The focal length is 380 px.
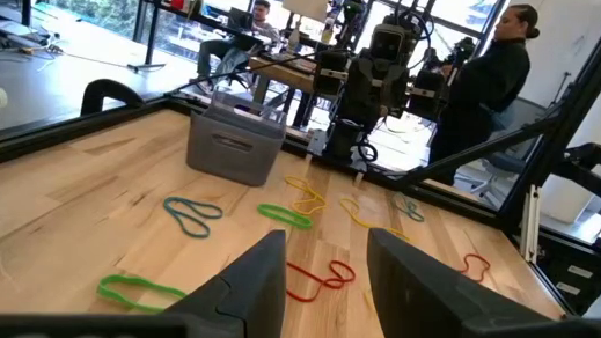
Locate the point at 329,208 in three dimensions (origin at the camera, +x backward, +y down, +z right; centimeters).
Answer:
(-57.8, 6.2, 4.4)

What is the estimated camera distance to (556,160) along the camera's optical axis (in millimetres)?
691

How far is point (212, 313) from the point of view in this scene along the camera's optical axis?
5.9 cm

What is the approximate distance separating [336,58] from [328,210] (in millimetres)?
232

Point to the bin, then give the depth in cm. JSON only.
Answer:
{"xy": [232, 148], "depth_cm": 55.1}

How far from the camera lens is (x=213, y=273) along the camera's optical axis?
0.357m

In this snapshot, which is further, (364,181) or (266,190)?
(364,181)

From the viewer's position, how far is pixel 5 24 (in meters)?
3.769

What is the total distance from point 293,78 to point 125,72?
2444 millimetres

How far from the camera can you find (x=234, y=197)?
0.514 m

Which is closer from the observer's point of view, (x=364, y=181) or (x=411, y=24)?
(x=411, y=24)

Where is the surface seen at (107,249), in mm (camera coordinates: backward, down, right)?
(-339, 74, -178)

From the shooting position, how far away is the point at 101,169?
1.519 ft

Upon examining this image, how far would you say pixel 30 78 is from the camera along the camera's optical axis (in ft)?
9.988

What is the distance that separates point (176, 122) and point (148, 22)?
3.946m

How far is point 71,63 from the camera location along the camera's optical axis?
12.390 feet

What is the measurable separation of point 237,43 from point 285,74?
1.650 metres

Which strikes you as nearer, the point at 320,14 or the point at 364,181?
the point at 364,181
